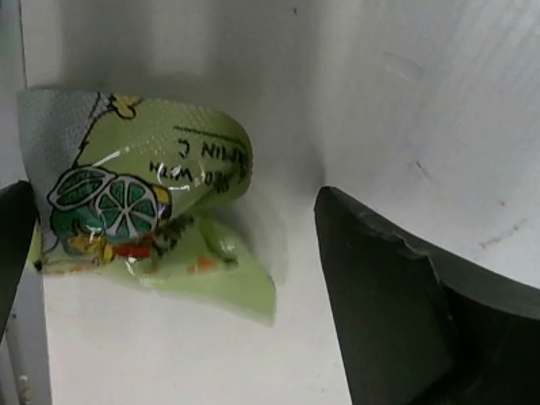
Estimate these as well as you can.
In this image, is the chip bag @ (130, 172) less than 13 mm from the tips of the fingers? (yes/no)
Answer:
no
